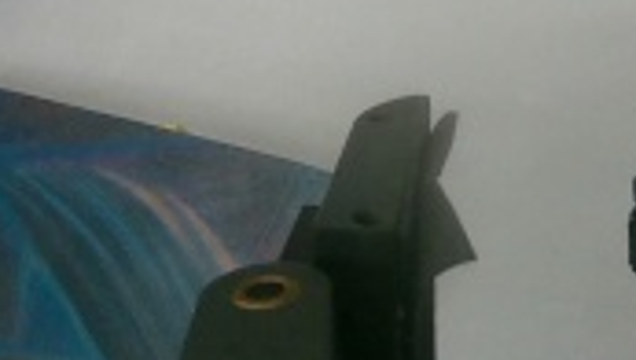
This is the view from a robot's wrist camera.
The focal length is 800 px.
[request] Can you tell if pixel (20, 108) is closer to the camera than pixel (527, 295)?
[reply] No
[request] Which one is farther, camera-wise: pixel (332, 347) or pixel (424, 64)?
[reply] pixel (424, 64)
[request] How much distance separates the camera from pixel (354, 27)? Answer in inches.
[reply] 8.7
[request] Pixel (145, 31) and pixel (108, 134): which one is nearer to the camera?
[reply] pixel (108, 134)
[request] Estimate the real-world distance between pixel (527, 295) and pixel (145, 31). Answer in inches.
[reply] 6.2
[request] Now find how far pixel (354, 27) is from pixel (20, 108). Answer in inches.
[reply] 3.4
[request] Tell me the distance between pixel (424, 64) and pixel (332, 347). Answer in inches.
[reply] 5.7
